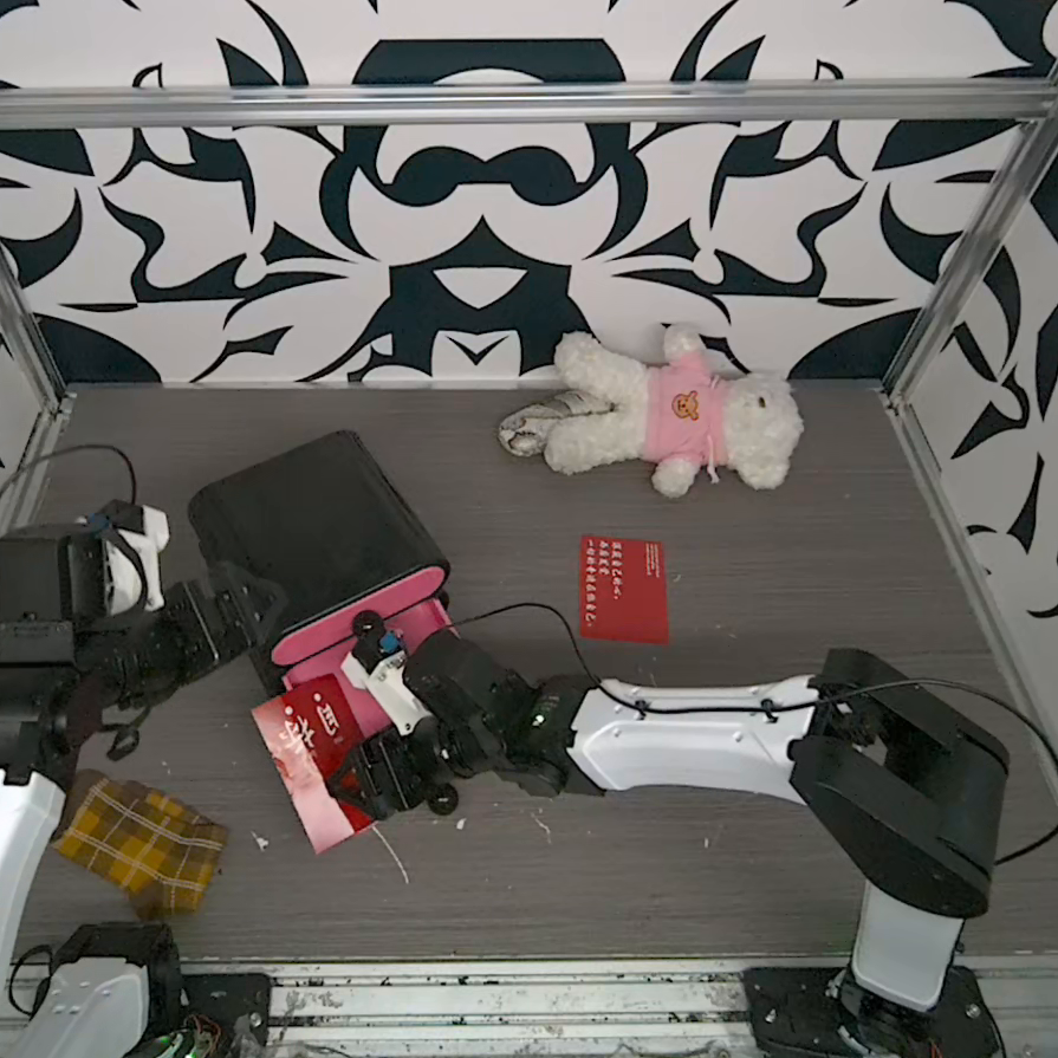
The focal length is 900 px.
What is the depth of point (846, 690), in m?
0.50
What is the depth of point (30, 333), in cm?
117.5
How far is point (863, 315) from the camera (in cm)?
118.7
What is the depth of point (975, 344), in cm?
111.7
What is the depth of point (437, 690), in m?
0.68
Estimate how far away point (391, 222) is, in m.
1.08
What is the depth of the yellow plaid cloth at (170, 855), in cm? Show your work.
Edges: (122, 845), (217, 865)
Real size ≈ 9.3 cm
Apparent size = √((217 - 122)² + (865 - 845)²) = 97 px
Distance = focal length · real size / apparent size = 900 · 9.3 / 97 = 86.3 cm
